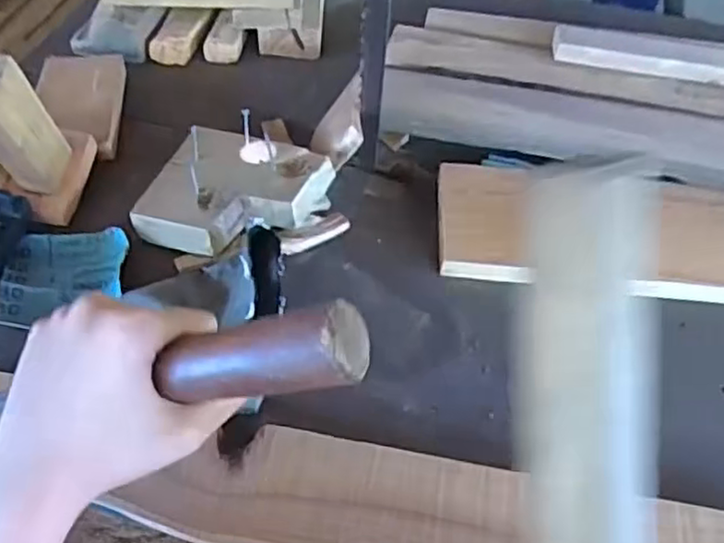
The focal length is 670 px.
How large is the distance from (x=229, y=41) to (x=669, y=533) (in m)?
0.53

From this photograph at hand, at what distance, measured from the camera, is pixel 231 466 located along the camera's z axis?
355mm

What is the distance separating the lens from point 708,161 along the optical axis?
0.53 meters

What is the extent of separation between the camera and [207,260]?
45.9 centimetres

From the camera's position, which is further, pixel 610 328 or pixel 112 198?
pixel 112 198

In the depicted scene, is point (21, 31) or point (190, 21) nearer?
point (190, 21)

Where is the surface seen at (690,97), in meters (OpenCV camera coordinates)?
(0.268, -0.139, 0.605)

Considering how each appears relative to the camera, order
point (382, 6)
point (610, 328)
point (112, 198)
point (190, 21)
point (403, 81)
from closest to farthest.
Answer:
1. point (610, 328)
2. point (382, 6)
3. point (112, 198)
4. point (403, 81)
5. point (190, 21)

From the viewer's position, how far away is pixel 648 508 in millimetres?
199

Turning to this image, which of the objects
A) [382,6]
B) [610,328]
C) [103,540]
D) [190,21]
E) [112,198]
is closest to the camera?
[610,328]

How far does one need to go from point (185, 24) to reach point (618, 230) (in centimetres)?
55.8

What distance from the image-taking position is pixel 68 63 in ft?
1.84

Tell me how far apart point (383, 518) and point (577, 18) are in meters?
0.62

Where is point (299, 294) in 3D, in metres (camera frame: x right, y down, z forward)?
(-0.045, 0.018, 0.467)

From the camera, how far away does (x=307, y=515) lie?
13.63 inches

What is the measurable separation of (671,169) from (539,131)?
98 millimetres

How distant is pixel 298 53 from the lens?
0.65 metres

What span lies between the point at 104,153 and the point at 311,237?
181 mm

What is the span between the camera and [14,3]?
1584 millimetres

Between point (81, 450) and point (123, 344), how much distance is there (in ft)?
0.15

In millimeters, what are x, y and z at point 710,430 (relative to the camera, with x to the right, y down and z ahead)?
(212, 100, 421)

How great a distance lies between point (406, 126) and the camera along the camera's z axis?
0.56m

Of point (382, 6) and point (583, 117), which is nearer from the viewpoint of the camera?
point (382, 6)
